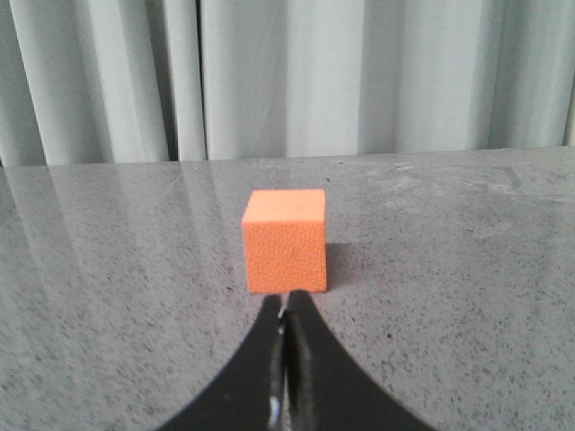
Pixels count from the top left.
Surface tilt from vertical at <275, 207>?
90 degrees
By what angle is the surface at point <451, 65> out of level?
88 degrees
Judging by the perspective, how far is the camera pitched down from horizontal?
23 degrees
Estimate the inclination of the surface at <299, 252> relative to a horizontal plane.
90 degrees
